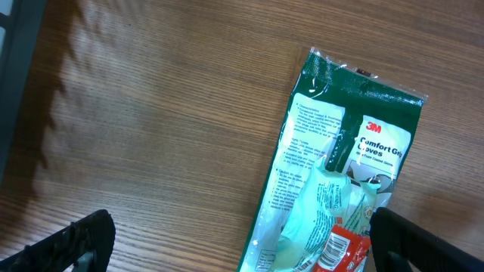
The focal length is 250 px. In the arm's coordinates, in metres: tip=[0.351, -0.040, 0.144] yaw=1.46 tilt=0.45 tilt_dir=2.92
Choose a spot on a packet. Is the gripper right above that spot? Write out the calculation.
Packet: at (352, 116)
Going straight down, the gripper lands at: (233, 168)
Gap right in the picture ~ 0.117 m
Gap up in the picture ~ 0.053 m
Picture right, in the arm's axes = (cos(yaw), sin(yaw)) = (cos(1.46), sin(1.46)) = (0.111, 0.994)
Picture up, in the arm's axes = (-sin(yaw), cos(yaw)) = (-0.994, 0.111)
Move = gap right * picture right + gap up * picture up = 0.117 * (0.111, 0.994) + 0.053 * (-0.994, 0.111) = (-0.040, 0.122) m
Target = tip + move = (0.351, -0.040) + (-0.040, 0.122) = (0.311, 0.082) m
Distance to move = sqrt((-0.040)**2 + 0.122**2) = 0.128 m
Lined up (within 0.02 m)? 0.128 >= 0.02, so no
